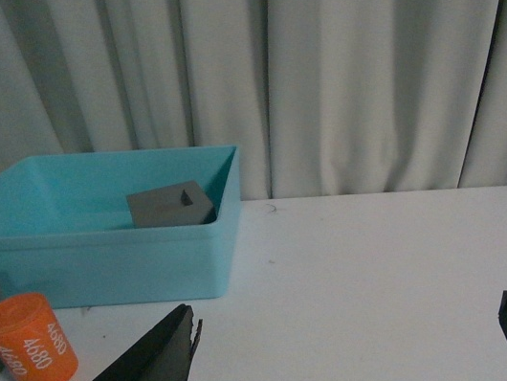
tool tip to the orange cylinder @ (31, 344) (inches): 12.4
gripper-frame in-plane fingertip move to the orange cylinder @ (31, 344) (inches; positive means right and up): -8.9, -6.7
